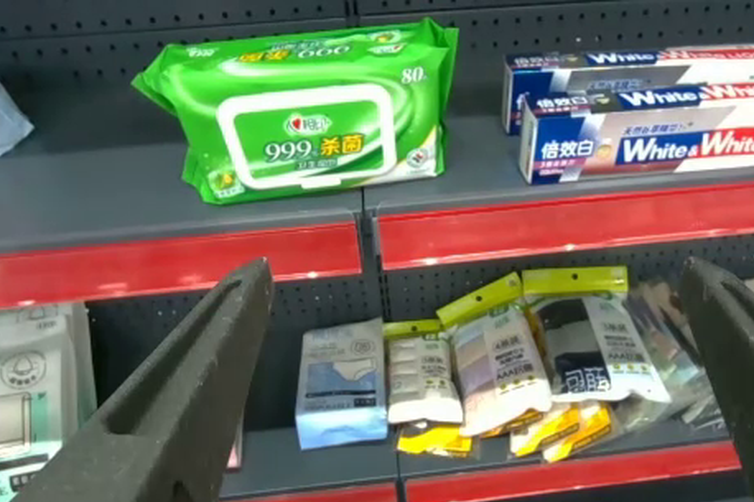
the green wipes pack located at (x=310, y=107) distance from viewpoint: 36.9 cm
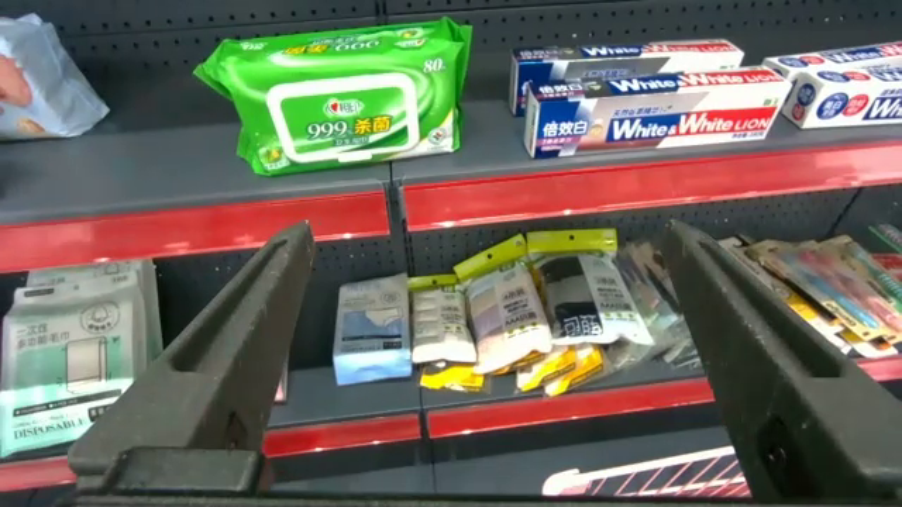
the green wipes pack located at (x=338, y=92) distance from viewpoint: 36.9 cm
